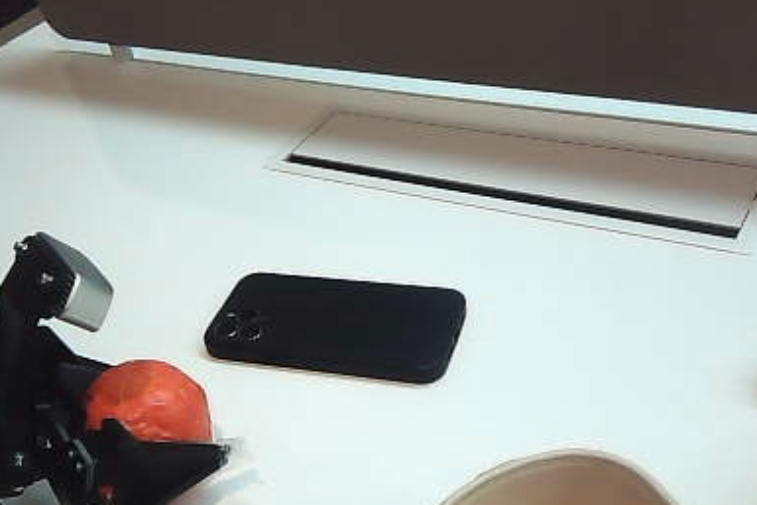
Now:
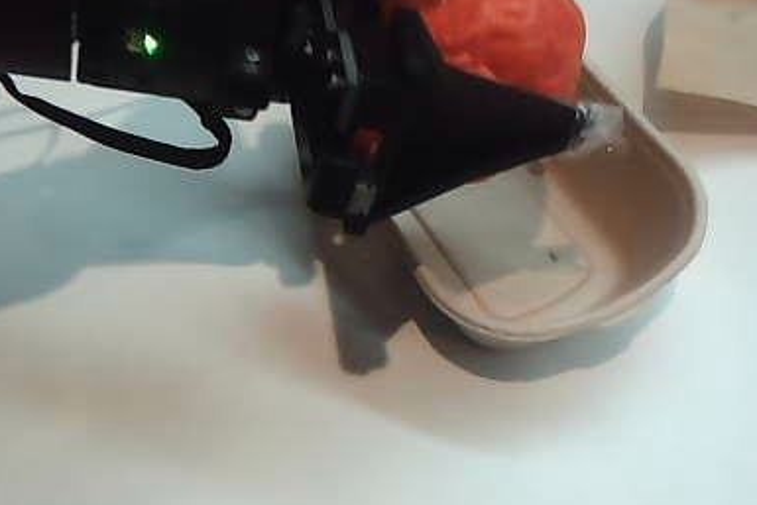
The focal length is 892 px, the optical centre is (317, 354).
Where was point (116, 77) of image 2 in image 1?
moved
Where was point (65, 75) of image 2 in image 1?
moved
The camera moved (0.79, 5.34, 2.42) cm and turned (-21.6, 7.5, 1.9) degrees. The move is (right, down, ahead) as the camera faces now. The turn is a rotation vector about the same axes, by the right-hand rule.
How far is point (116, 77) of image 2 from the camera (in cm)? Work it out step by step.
Same point in image 1: it moved, so can't triangulate
Depth ≈ 26.5 cm
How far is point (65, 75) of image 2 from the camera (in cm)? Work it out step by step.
Same point in image 1: it moved, so can't triangulate
Depth ≈ 26.3 cm
